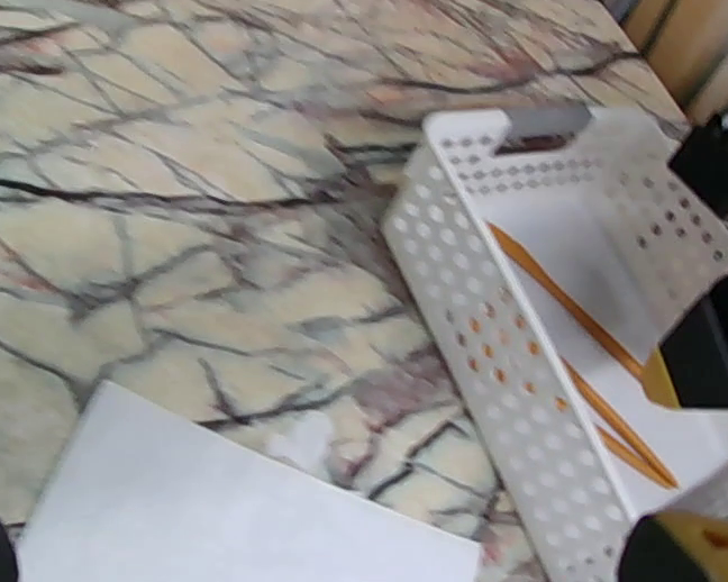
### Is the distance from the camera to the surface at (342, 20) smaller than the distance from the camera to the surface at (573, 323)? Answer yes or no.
no

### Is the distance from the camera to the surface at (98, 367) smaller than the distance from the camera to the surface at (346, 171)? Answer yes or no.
yes

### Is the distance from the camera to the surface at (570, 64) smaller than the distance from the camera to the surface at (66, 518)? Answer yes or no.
no

